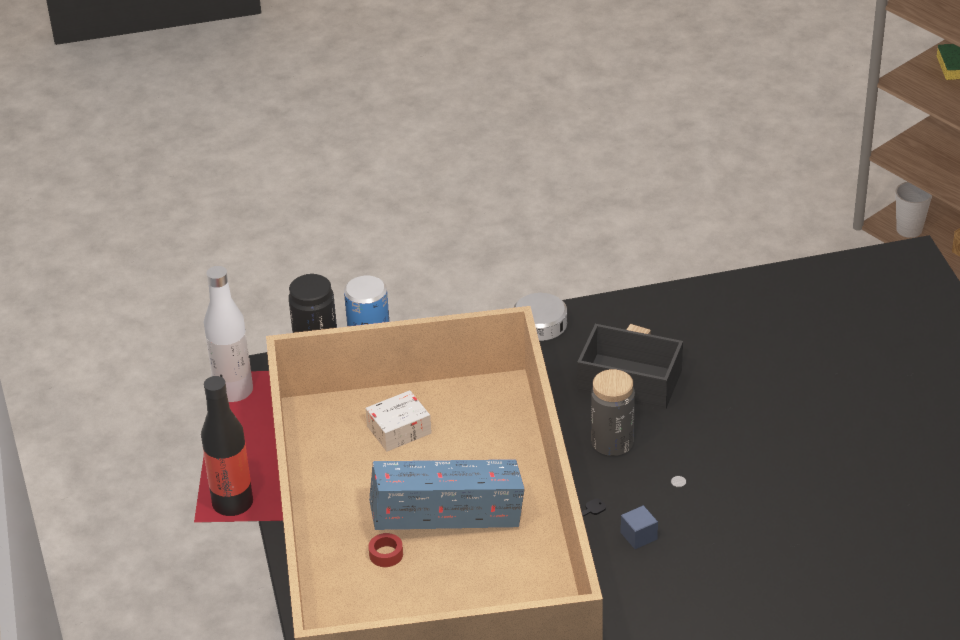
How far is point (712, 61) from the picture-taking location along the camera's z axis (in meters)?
5.014

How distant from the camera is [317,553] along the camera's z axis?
2977 millimetres

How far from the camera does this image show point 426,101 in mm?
4925

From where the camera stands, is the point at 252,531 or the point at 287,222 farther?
the point at 287,222

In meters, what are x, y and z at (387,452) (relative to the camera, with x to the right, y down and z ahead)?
(-0.137, 0.196, 3.129)

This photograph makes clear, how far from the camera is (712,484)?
306.1 centimetres

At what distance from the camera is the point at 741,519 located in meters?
3.006

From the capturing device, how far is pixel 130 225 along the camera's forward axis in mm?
4599

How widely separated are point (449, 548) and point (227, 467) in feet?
1.093

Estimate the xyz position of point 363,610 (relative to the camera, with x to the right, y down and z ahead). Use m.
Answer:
(-0.159, 0.398, 2.893)

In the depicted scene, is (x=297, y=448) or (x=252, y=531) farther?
(x=252, y=531)

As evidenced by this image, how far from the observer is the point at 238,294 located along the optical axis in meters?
4.408

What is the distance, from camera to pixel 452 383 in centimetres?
324.0

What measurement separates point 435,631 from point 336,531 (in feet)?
1.074

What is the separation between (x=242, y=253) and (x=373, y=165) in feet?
1.334

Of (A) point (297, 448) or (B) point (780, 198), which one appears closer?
(A) point (297, 448)

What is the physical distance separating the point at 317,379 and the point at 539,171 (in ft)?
5.226
